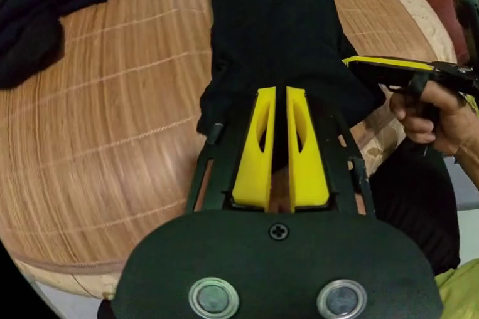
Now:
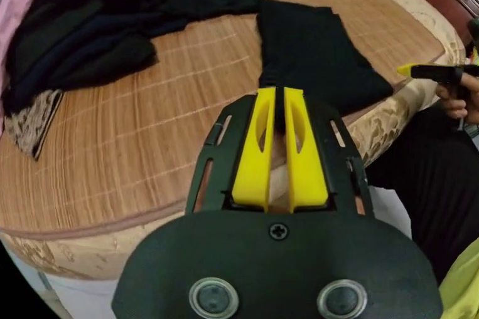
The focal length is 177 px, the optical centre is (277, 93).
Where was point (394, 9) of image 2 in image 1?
[395, 5]
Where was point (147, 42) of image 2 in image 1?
[54, 26]
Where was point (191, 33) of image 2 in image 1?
[114, 6]
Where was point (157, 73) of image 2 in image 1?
[58, 76]
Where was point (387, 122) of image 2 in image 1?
[369, 166]
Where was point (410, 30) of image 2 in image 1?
[409, 35]
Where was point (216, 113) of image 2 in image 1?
[120, 156]
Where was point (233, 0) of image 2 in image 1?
out of view
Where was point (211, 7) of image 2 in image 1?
out of view
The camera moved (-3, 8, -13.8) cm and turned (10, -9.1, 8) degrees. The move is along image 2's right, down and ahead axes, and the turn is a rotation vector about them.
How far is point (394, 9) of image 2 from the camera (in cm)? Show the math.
Match in image 1: (395, 5)
Lens distortion: too large to triangulate
Depth by eye ≈ 81.1 cm
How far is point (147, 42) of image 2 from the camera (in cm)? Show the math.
Match in image 1: (54, 26)
Lens distortion: too large to triangulate
Depth by eye ≈ 29.5 cm
